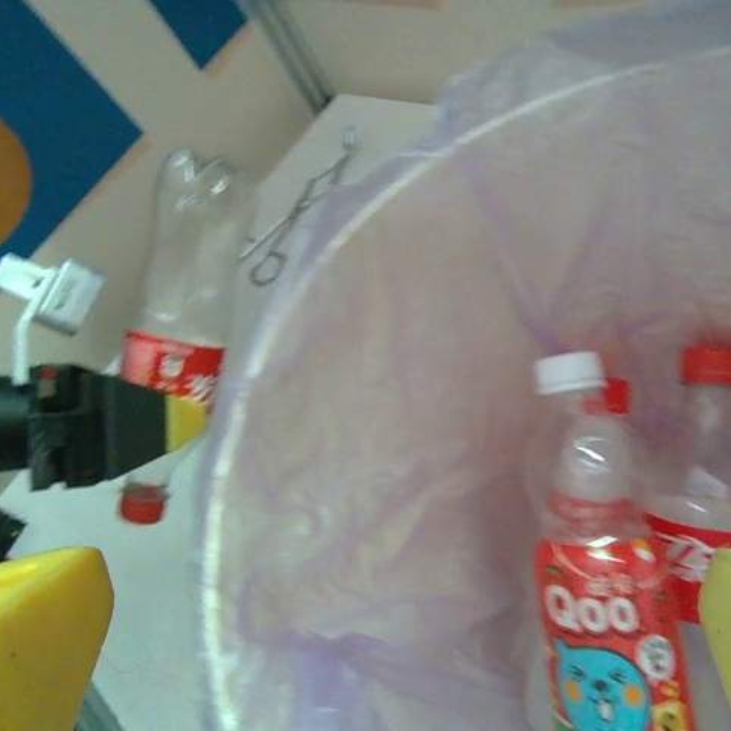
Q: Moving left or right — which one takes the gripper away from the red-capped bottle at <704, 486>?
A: left
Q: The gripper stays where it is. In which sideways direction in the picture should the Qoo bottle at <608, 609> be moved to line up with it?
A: left
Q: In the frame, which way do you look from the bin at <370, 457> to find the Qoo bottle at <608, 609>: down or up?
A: down
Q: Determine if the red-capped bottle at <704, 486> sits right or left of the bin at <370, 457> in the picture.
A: right
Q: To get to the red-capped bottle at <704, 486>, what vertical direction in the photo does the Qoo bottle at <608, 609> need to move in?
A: up
